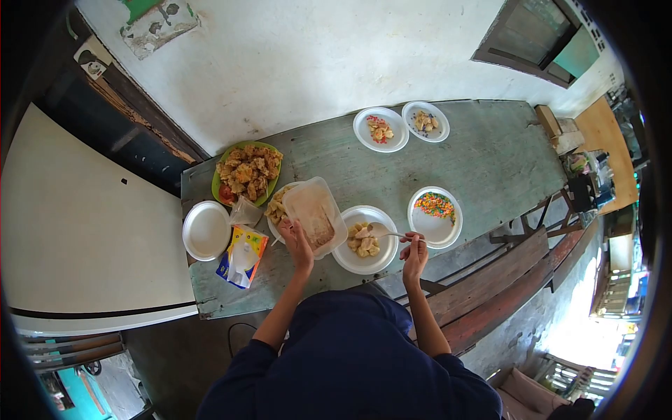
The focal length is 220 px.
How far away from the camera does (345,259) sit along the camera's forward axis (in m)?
0.64

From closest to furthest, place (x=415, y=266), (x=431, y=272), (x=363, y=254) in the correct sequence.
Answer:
(x=415, y=266)
(x=363, y=254)
(x=431, y=272)

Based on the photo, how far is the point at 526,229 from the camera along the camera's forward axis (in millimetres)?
1263

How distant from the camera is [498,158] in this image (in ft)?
2.36

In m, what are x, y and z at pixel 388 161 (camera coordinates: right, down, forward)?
(0.214, -0.194, 0.725)

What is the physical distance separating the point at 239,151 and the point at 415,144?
64.6 centimetres

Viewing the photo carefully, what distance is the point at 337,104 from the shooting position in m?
0.69

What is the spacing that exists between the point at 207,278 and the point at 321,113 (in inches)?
28.05

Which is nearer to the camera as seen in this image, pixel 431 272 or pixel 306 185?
pixel 306 185

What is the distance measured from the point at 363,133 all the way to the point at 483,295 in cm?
95.1

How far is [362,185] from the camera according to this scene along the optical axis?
703mm

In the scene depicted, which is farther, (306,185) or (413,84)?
(413,84)

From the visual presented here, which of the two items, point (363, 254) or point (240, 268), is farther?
point (363, 254)

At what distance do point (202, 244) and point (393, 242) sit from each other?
0.63 m

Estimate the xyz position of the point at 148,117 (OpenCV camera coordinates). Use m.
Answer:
(-0.526, -0.290, 0.415)

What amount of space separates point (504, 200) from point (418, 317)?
676 mm

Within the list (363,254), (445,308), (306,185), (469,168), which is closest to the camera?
(306,185)

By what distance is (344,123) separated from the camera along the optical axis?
772mm

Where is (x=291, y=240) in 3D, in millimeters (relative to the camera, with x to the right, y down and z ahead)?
(-78, 51, 457)

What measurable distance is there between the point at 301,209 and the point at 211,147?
0.47 metres

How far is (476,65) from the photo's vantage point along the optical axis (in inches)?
20.94

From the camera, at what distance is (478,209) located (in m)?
0.69

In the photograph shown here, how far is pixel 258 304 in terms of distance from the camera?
0.62m
